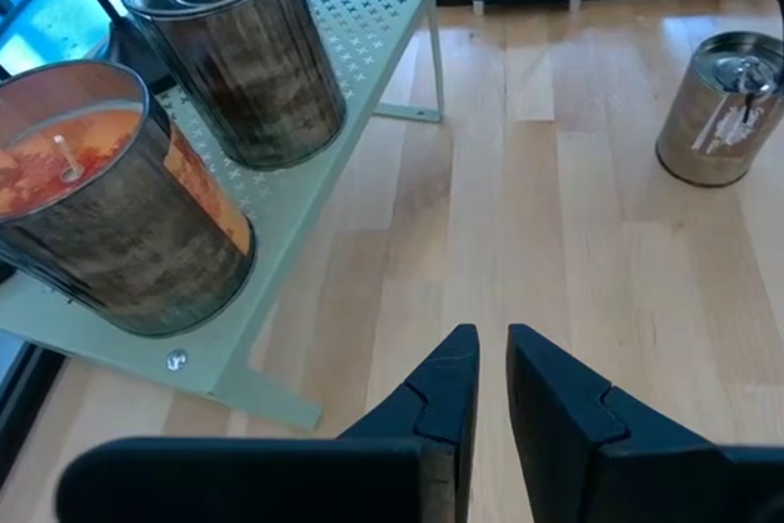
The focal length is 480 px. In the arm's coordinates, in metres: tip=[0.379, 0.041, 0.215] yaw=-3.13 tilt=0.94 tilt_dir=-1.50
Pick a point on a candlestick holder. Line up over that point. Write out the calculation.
Candlestick holder: at (103, 211)
Going straight down, the gripper lands at: (493, 493)
Gap right in the image ≈ -0.121 m
Gap up in the image ≈ 0.053 m
Image right, in the arm's axes = (cos(yaw), sin(yaw)) = (cos(-3.13), sin(-3.13)) = (-1.000, -0.012)
Image up, in the arm's axes = (-sin(yaw), cos(yaw)) = (0.012, -1.000)
Move = gap right · image right + gap up · image up = -0.121 · (-1.000, -0.012) + 0.053 · (0.012, -1.000) = (0.122, -0.052) m
Target = tip + move = (0.379, 0.041) + (0.122, -0.052) = (0.501, -0.011) m
Length of the move = √(0.122² + (-0.052)²) = 0.133 m
Already lined up (within 0.02 m)? 0.133 ≥ 0.02, so no
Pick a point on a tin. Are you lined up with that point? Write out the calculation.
Tin: at (734, 98)
Going straight down, the gripper lands at: (493, 493)
Gap right in the image ≈ 0.179 m
Gap up in the image ≈ 0.231 m
Image right, in the arm's axes = (cos(yaw), sin(yaw)) = (cos(-3.13), sin(-3.13)) = (-1.000, -0.012)
Image up, in the arm's axes = (-sin(yaw), cos(yaw)) = (0.012, -1.000)
Move = gap right · image right + gap up · image up = 0.179 · (-1.000, -0.012) + 0.231 · (0.012, -1.000) = (-0.176, -0.233) m
Target = tip + move = (0.379, 0.041) + (-0.176, -0.233) = (0.203, -0.192) m
Length of the move = √((-0.176)² + (-0.233)²) = 0.292 m
Lined up (within 0.02 m)? 0.292 ≥ 0.02, so no
